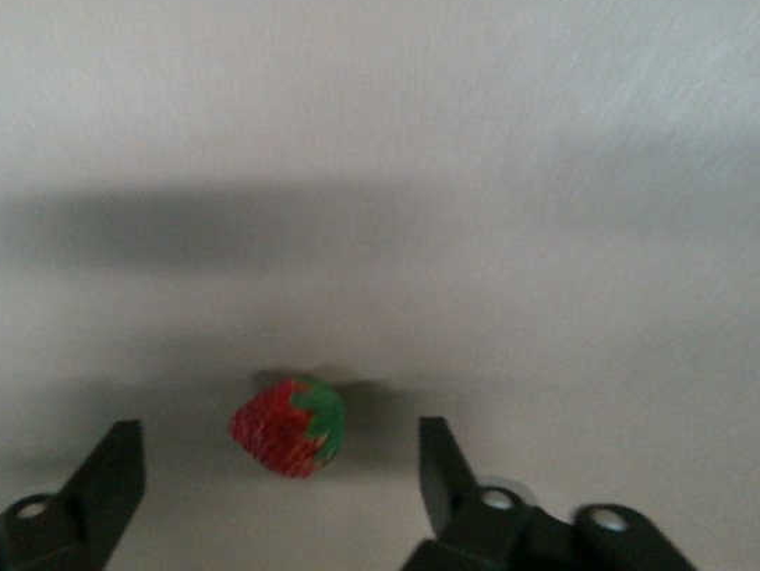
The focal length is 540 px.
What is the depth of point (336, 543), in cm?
19.1
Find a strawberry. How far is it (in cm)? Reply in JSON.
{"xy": [290, 427], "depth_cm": 16.7}
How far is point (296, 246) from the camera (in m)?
0.18
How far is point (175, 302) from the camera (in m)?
0.19
